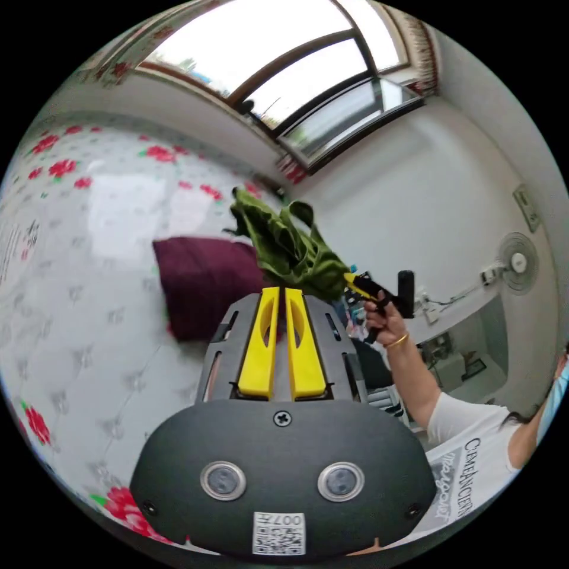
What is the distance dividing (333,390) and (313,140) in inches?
70.14

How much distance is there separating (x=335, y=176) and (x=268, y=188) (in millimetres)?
663

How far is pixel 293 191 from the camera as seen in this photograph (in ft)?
5.228

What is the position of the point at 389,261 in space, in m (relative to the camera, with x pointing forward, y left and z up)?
(1.244, -0.867, 0.243)

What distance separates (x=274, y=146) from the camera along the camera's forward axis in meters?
1.124

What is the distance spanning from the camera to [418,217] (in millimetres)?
1046

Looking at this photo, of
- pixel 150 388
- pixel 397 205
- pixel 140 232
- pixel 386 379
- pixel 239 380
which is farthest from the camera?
pixel 397 205

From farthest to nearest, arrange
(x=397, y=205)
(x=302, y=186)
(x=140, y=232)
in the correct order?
(x=302, y=186)
(x=397, y=205)
(x=140, y=232)

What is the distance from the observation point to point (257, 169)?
1.291 metres

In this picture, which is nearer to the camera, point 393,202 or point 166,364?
point 166,364

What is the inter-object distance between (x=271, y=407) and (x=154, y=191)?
72.6 centimetres

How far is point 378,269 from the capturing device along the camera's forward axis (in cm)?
130.2

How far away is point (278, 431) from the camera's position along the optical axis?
0.042m

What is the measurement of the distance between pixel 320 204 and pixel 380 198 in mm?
566

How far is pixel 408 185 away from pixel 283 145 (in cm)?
115.7

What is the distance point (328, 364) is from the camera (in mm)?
71

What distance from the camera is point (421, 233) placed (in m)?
1.057

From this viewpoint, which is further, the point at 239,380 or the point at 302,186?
the point at 302,186

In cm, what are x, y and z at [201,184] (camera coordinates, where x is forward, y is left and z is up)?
(67.8, 42.3, 52.6)

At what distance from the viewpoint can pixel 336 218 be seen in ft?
4.698

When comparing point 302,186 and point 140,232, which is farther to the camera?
point 302,186

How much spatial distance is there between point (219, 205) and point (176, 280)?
58.0cm

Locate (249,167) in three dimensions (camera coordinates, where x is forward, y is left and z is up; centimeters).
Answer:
(124.1, 33.1, 109.2)
